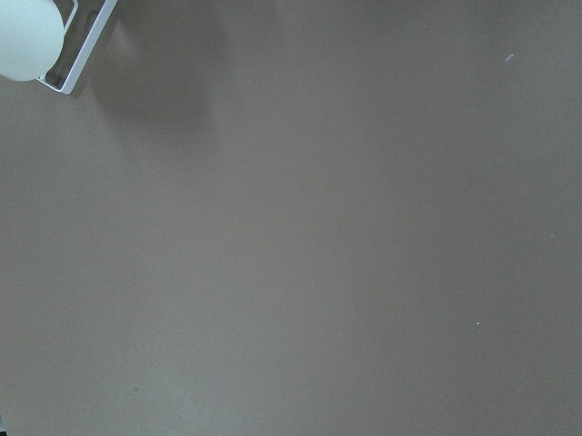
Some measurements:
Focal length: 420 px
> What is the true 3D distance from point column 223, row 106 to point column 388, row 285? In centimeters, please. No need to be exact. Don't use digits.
twenty-four centimetres
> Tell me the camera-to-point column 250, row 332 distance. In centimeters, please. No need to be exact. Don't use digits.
forty-three centimetres
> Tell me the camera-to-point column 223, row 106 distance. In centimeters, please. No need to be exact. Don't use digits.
forty-one centimetres
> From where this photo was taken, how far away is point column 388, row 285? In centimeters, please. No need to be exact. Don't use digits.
forty-one centimetres
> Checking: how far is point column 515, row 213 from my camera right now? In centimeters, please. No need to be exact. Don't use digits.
thirty-nine centimetres
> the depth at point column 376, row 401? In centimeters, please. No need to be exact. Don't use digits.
forty-two centimetres
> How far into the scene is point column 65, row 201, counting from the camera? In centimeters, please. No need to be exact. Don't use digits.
forty-four centimetres
